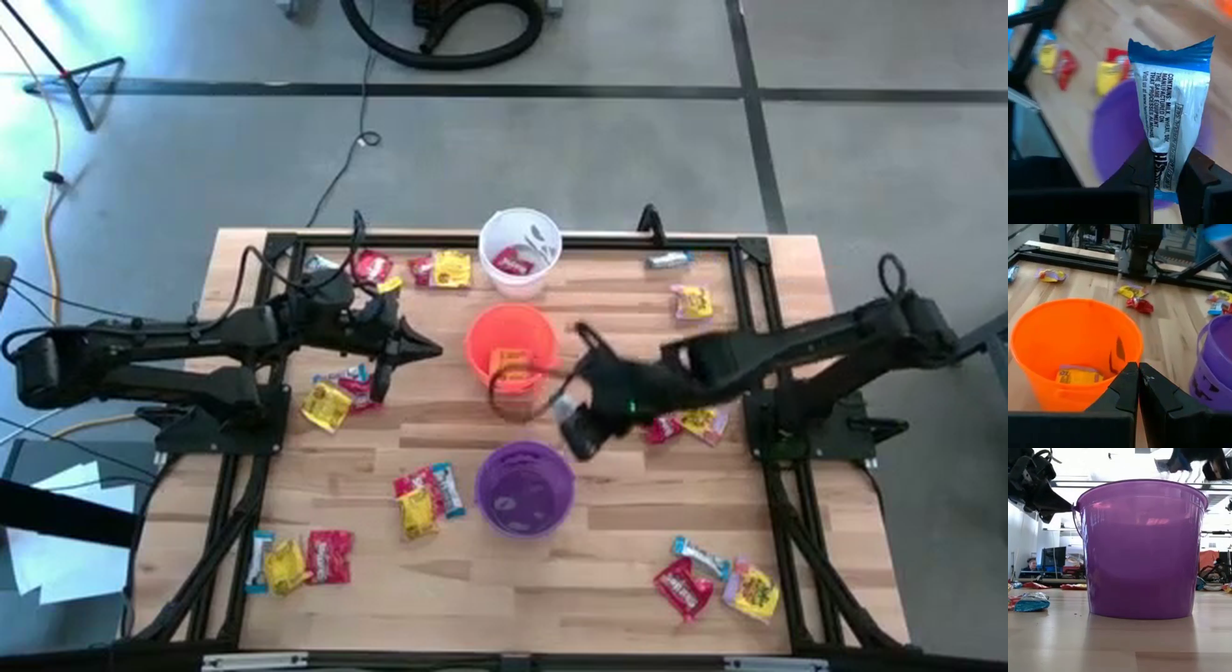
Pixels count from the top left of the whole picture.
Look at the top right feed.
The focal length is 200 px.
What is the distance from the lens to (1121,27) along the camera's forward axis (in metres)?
0.402

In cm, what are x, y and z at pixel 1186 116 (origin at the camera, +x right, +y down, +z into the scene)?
(2.5, 0.2, 7.4)

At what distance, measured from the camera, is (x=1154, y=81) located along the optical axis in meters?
0.073

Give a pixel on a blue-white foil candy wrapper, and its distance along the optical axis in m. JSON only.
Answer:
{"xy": [1171, 99], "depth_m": 0.073}

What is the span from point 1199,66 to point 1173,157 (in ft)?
0.123

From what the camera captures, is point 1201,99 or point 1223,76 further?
point 1223,76

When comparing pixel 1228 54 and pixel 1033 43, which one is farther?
pixel 1033 43

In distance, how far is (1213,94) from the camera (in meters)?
0.280

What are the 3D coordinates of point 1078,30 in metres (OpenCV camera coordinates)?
(-0.094, -0.189, 0.485)

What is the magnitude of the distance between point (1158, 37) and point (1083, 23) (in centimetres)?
21.4

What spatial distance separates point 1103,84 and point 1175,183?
318mm

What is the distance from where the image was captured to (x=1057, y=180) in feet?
1.620

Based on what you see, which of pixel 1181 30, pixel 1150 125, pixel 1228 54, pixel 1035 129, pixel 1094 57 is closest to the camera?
pixel 1150 125

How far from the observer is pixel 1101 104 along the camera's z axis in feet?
0.889

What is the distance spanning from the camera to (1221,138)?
0.270m

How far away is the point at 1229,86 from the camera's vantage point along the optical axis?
0.267 m

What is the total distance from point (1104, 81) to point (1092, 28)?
0.489 feet

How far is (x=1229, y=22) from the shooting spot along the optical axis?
0.889 feet
